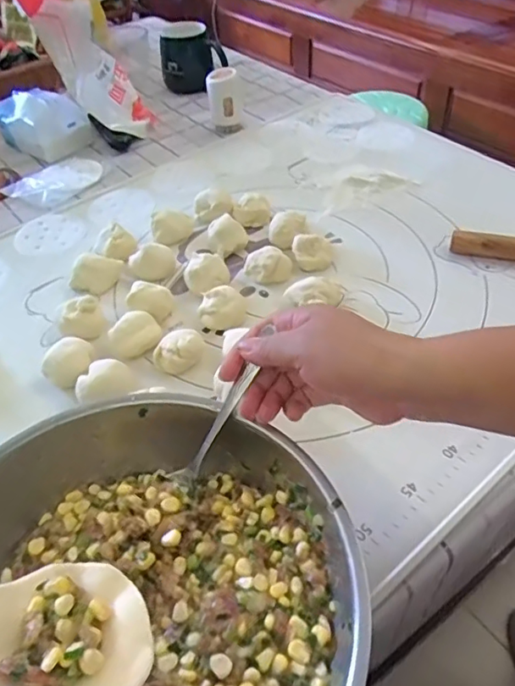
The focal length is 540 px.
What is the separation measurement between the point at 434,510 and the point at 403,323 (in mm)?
200

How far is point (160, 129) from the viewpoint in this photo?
857mm

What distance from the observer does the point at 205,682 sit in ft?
0.963

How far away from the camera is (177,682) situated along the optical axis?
0.294 meters

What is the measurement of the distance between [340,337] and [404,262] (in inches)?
12.82

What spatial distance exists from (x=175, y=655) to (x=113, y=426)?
157 millimetres

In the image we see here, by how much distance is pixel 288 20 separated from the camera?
5.744 ft

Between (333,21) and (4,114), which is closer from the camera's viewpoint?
(4,114)

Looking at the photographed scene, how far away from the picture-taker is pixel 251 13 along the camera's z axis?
1872 mm

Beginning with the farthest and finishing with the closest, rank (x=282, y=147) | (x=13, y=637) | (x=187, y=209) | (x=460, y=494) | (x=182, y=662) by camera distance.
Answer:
1. (x=282, y=147)
2. (x=187, y=209)
3. (x=460, y=494)
4. (x=182, y=662)
5. (x=13, y=637)

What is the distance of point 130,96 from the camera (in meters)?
0.872

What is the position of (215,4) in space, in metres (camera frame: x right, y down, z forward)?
(-0.158, -1.272, 2.034)

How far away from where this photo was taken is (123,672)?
0.796 feet

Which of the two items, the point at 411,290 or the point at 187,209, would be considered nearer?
the point at 411,290

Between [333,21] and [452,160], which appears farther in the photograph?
[333,21]

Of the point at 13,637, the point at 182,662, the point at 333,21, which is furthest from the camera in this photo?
the point at 333,21

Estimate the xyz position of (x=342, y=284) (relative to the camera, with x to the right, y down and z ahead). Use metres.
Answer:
(0.091, -0.062, 0.578)

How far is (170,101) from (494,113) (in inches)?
33.55

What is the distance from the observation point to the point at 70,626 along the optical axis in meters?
0.254

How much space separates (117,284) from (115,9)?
2.346 m

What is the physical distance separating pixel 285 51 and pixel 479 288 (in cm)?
156.6

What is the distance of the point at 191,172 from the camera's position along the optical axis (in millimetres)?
762

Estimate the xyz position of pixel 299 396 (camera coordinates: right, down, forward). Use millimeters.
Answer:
(29, 37, 372)
